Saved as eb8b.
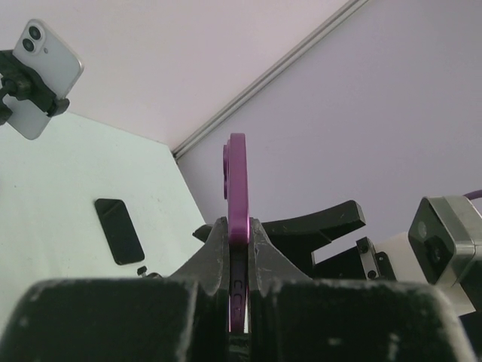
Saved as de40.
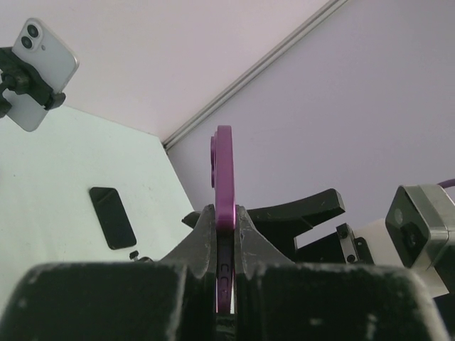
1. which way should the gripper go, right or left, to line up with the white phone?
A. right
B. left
B
